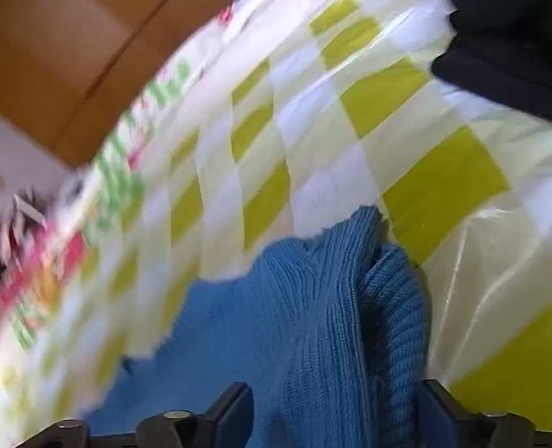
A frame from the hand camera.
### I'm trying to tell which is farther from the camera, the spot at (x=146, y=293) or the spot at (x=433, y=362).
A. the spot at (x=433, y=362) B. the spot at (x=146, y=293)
B.

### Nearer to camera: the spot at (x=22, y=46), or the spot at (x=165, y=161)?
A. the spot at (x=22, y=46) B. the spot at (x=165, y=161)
B.

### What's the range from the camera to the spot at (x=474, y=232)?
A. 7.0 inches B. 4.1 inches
A.

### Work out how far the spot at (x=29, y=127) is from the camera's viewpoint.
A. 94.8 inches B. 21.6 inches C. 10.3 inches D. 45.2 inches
A.

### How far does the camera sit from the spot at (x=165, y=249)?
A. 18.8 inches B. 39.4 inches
A.

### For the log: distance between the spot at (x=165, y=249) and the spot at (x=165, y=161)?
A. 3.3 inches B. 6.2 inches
B.

